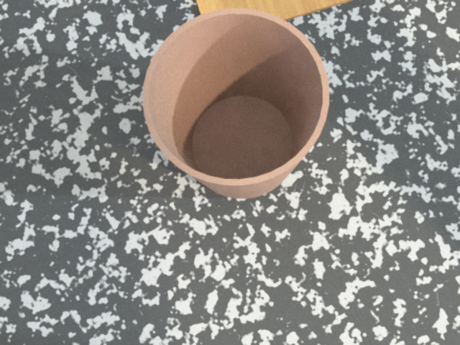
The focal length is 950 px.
* **camera range to the surface at (220, 200) (cm):** 52.3
* **range to the cup at (236, 100) (cm):** 53.2
* **camera-to-surface at (190, 310) distance (cm):** 50.9
* **the surface at (336, 78) z distance from camera (cm):** 53.7
* **depth of the surface at (256, 34) (cm):** 47.0
* **Euclidean the surface at (297, 95)–the surface at (238, 135) (cm):** 5.0
